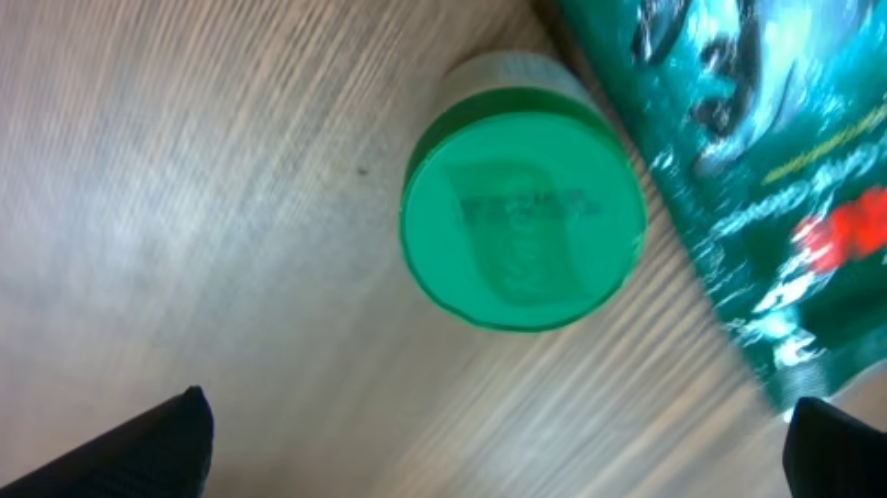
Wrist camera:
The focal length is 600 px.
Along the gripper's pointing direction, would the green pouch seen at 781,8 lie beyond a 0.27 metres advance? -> No
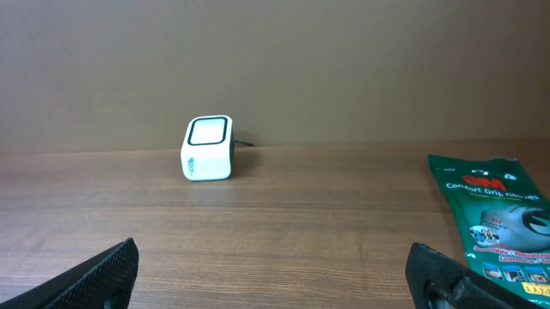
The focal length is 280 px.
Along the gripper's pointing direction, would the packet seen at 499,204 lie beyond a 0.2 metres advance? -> Yes
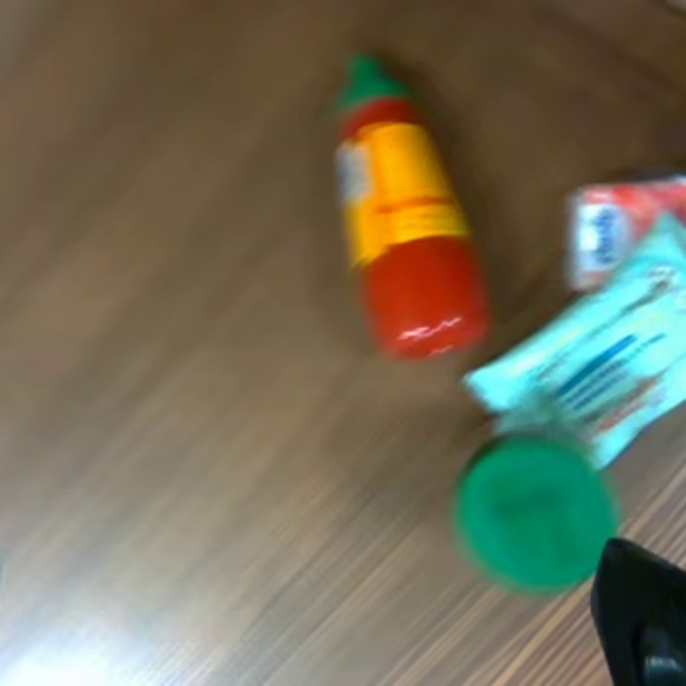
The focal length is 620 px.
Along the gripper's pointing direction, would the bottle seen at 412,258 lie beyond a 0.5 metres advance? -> No
